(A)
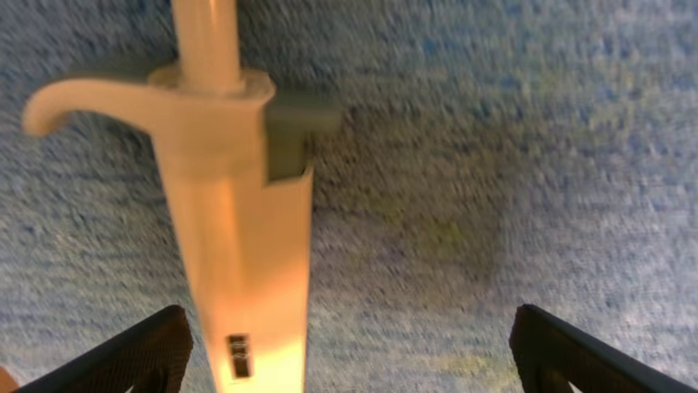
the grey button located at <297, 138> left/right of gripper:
left
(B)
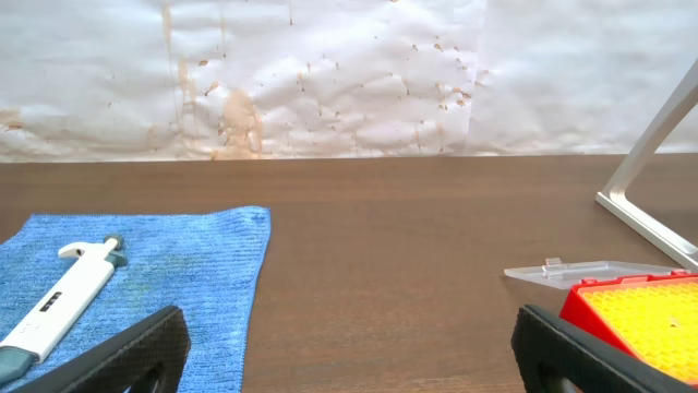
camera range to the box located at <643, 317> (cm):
24.8
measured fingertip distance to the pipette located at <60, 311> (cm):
30.8
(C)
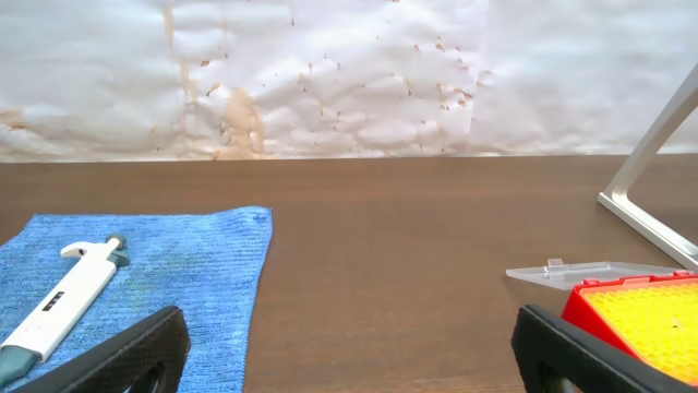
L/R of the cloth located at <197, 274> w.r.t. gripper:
left
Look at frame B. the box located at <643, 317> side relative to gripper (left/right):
right
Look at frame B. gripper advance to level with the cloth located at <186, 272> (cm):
20.6
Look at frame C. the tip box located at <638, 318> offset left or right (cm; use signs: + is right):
20.1
